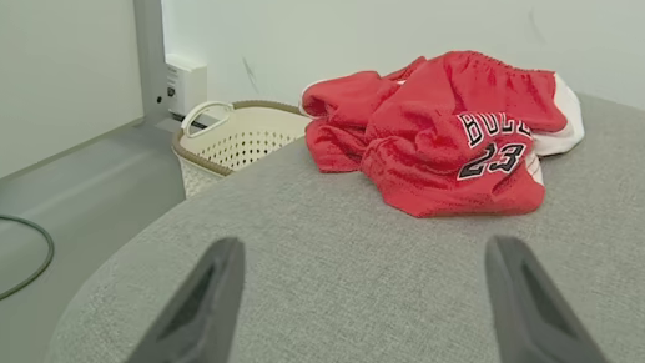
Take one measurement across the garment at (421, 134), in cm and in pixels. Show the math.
Actual span ≈ 19.7 cm
Opposite edges: (307, 139), (581, 128)
Span in the image = sqrt((581 - 307)^2 + (139 - 128)^2) = 274 px
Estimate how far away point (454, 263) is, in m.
0.313
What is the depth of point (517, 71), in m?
0.489
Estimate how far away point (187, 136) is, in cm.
84.2
